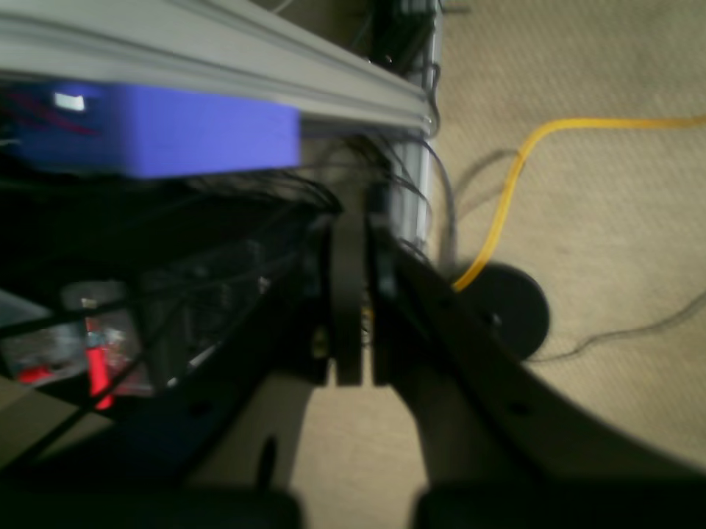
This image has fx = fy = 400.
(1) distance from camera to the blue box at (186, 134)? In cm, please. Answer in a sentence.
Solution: It's about 19.6 centimeters away.
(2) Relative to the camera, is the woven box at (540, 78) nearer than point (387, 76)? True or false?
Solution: No woven box in view, so I can't say.
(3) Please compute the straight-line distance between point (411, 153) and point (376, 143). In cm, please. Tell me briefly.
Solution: roughly 7.5 centimeters
